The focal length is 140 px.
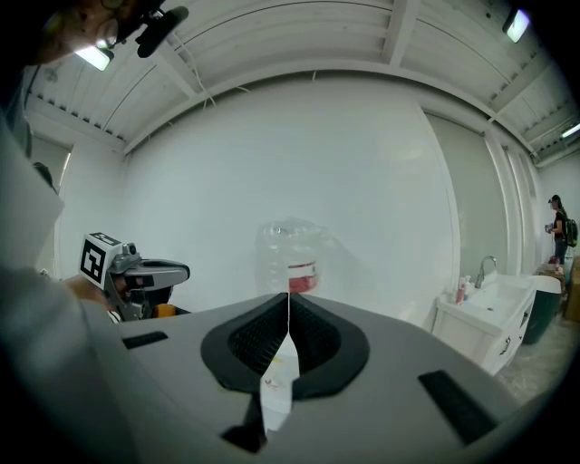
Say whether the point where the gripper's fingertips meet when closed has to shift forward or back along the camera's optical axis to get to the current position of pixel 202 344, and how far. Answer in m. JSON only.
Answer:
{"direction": "back", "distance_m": 0.064}

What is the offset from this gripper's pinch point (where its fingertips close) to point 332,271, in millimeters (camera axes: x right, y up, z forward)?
(230, -176, 601)

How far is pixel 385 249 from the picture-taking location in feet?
2.208

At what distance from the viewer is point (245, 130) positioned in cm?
90.0

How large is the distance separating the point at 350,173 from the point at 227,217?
82.6 centimetres

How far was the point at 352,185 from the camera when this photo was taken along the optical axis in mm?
738

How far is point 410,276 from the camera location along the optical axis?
624 millimetres

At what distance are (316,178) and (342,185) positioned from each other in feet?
0.503

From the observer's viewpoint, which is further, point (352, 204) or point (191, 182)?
point (191, 182)

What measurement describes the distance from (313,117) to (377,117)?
47.6cm

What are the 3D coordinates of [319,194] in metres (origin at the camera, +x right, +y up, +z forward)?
(0.164, 0.201, 0.767)

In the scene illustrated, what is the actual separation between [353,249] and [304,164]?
58.1 centimetres

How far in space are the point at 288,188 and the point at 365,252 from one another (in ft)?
1.898

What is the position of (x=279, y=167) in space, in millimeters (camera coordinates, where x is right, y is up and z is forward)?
(-73, 394, 824)

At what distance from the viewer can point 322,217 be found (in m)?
0.756

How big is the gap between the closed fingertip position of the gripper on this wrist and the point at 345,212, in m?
0.715

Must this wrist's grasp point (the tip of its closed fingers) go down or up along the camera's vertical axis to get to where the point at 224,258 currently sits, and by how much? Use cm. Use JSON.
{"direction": "down", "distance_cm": 14.3}

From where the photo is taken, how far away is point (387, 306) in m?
0.630

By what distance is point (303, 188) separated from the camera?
2.581ft

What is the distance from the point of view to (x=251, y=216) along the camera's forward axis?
82.9 cm

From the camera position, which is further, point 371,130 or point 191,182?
point 191,182

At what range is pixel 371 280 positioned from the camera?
2.206 ft

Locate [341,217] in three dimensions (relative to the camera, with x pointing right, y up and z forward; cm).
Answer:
(28.0, 6.3, 73.5)

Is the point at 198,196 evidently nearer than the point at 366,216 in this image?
No

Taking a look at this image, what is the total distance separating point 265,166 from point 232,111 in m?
0.745
